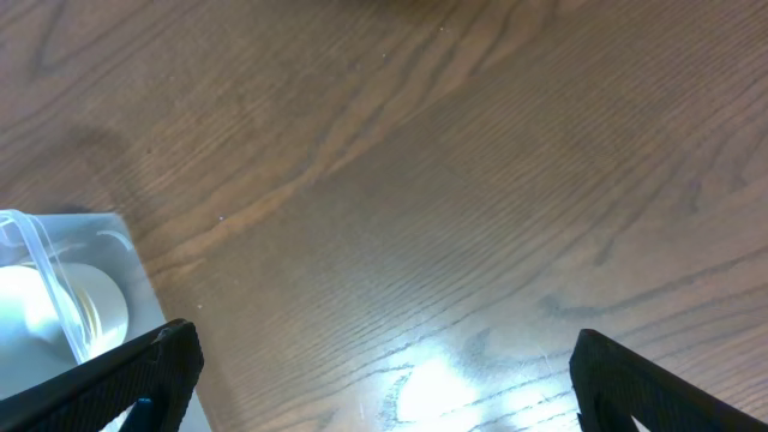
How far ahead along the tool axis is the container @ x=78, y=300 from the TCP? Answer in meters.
I'd say 0.15 meters.
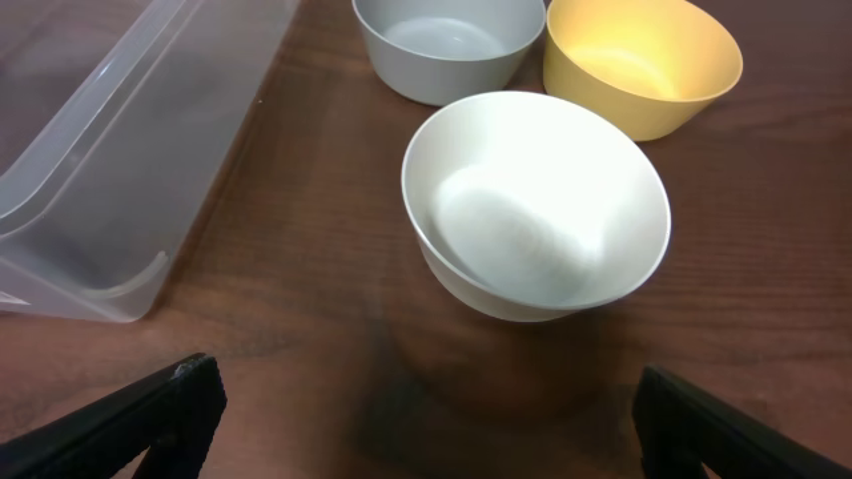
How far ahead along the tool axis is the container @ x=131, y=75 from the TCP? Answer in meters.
I'd say 0.08 meters.
